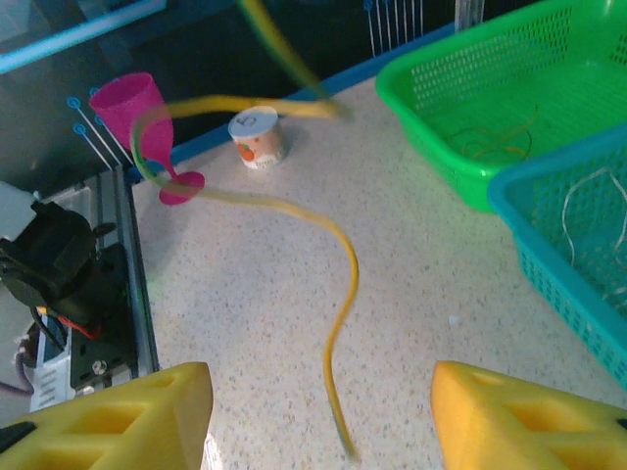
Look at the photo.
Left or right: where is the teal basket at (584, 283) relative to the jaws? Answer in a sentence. Aligning the TCP with the teal basket at (584, 283) requires a shift to the right.
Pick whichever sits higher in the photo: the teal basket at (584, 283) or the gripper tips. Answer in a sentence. In the photo, the teal basket at (584, 283) appears higher than the gripper tips.
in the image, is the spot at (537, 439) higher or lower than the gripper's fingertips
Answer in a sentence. In the image, the spot at (537, 439) appears lower than the gripper's fingertips.
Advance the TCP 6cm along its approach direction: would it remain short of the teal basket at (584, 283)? yes
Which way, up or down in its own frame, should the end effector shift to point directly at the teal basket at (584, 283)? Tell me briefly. Move the gripper down.
